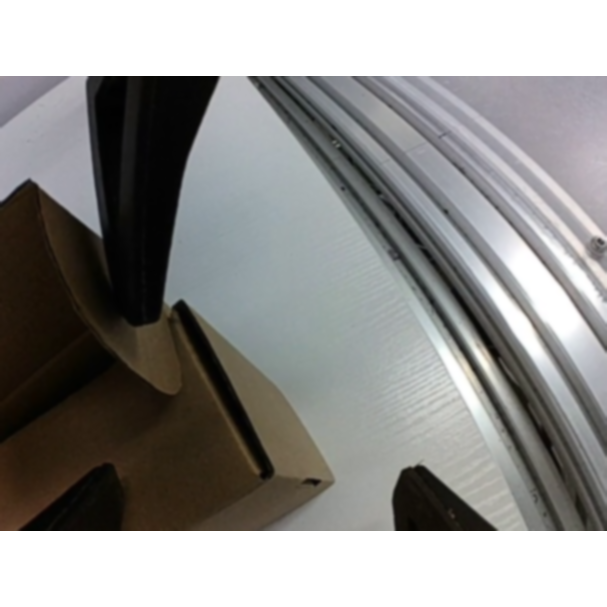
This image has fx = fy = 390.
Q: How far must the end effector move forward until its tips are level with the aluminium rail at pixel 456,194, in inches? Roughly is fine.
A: 6
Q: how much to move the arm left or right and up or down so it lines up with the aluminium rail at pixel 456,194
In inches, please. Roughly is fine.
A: right: 5 and up: 2
